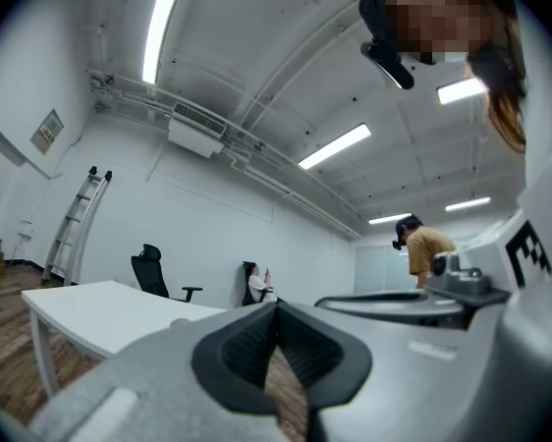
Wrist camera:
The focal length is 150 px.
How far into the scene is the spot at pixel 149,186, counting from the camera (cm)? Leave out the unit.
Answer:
191
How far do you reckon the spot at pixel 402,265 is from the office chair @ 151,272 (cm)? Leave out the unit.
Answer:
547
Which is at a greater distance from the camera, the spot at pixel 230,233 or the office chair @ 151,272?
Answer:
spot at pixel 230,233
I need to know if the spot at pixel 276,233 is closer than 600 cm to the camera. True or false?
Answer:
True.
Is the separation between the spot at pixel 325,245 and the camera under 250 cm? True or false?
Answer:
False.
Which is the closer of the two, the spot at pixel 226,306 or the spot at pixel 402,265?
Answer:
spot at pixel 226,306
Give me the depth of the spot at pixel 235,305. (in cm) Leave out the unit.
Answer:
233
